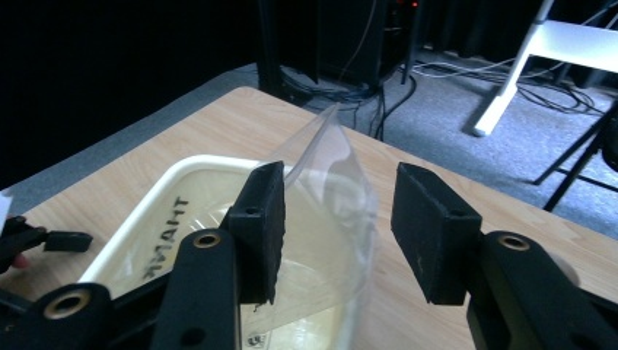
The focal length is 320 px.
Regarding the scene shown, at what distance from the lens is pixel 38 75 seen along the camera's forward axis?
941 mm

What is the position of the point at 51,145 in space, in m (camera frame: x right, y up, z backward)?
(-0.866, 0.100, -1.060)

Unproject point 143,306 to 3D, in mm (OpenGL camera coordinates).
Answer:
(-33, -26, -62)

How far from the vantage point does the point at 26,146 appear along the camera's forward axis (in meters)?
1.00

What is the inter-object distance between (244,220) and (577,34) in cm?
175.8

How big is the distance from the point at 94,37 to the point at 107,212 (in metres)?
0.89

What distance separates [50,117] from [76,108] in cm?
8.0

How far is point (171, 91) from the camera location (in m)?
1.36

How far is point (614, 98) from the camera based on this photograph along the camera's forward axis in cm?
159.8

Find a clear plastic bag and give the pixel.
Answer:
[331, 197]

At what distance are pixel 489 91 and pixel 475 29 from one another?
15.79 inches

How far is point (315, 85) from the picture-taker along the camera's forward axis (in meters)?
1.71

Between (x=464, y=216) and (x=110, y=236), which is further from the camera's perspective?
(x=110, y=236)

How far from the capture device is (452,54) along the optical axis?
2.00 m

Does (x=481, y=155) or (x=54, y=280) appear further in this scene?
(x=481, y=155)

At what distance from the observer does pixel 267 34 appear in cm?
140.5

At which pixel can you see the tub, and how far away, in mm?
(147, 212), 222 mm

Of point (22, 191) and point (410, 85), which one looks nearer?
point (22, 191)

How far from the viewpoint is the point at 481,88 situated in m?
1.74
